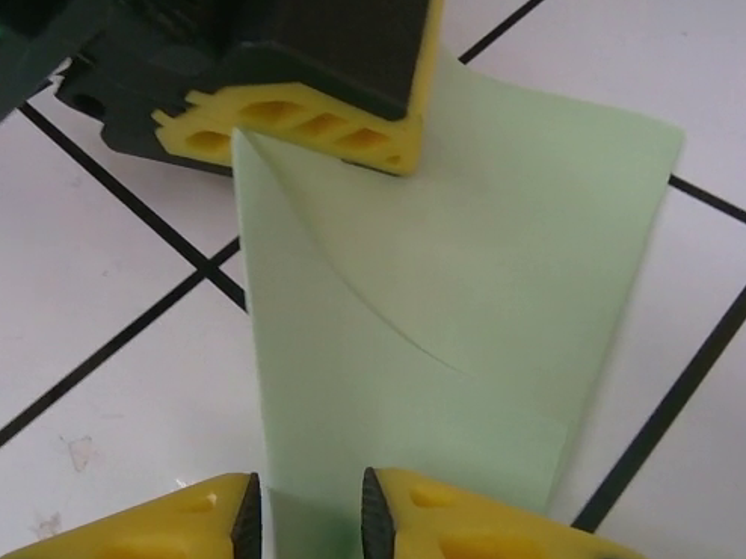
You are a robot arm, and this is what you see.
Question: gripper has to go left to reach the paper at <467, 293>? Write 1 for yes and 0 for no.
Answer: 0

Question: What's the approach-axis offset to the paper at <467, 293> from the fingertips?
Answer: 5.7 centimetres

